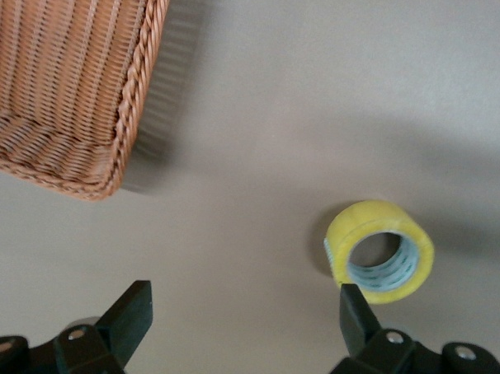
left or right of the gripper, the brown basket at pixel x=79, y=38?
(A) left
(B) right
A
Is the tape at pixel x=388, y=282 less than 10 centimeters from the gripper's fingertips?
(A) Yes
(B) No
B
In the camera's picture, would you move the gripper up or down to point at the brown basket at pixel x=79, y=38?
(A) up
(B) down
A
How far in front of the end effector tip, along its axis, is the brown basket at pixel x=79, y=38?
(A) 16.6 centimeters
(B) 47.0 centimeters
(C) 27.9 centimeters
A
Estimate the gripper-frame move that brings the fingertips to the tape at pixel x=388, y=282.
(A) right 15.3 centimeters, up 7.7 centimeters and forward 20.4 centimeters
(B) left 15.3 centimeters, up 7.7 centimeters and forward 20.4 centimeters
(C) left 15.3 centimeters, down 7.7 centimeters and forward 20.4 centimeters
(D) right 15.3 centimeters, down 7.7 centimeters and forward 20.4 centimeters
D
